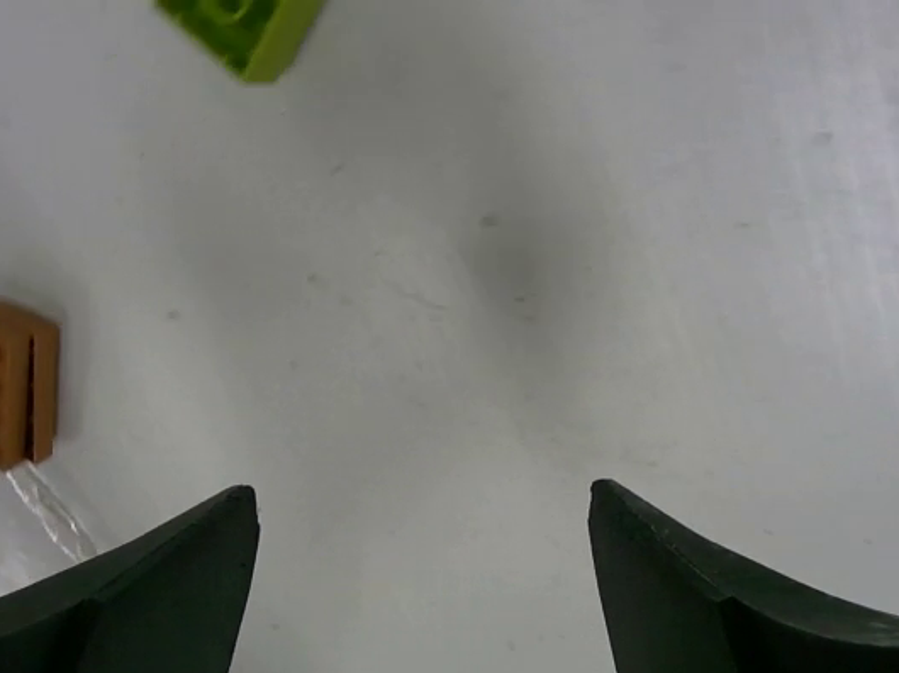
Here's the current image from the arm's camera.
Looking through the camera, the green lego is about 18 cm away.
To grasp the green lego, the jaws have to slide left.
